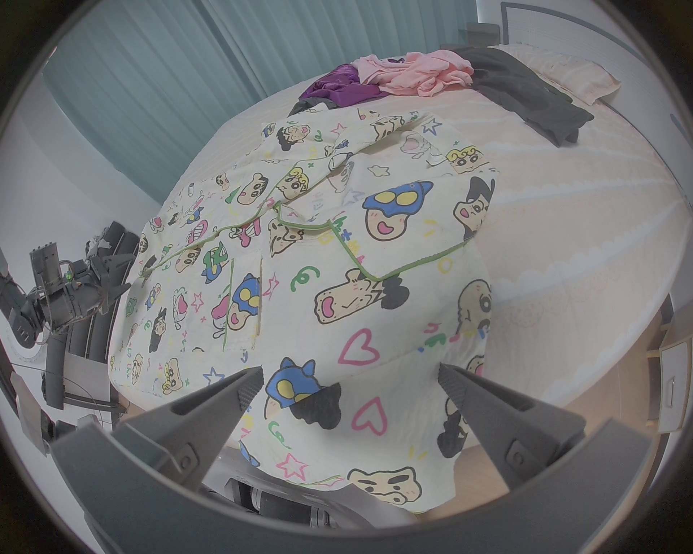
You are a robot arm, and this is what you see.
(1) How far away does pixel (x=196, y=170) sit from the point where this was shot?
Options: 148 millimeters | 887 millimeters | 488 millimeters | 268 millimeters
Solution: 488 millimeters
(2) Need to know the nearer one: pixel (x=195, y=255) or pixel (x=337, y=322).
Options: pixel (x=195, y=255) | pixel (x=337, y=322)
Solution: pixel (x=337, y=322)
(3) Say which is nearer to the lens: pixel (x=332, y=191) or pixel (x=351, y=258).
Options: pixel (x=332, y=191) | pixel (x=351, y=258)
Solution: pixel (x=351, y=258)
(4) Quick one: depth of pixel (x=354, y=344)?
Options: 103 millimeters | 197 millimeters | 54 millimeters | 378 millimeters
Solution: 103 millimeters
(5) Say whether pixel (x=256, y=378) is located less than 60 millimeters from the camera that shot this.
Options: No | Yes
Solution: No
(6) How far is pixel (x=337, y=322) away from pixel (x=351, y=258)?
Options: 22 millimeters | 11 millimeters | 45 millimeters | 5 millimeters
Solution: 45 millimeters
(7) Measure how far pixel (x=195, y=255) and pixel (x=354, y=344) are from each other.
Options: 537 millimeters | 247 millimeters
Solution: 247 millimeters
